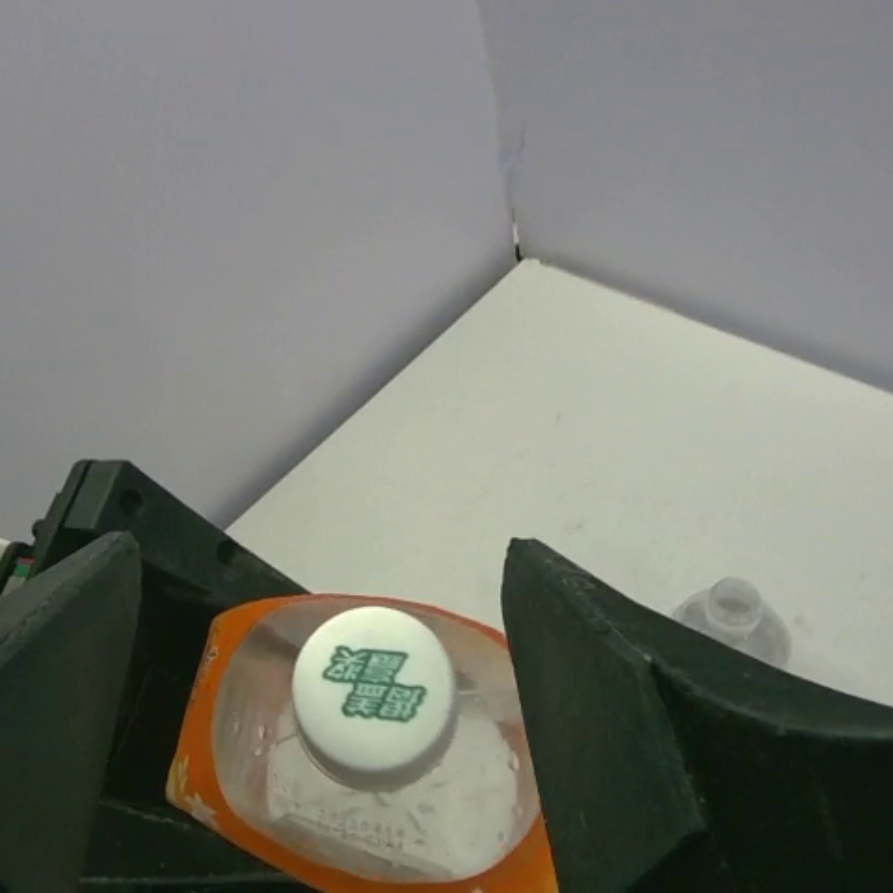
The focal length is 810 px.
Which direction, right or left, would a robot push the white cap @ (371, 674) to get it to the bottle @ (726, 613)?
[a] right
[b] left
[a] right
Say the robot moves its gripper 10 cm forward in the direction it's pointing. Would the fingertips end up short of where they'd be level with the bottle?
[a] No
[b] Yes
[b] Yes
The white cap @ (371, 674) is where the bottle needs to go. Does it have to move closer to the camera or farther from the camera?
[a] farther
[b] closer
[b] closer
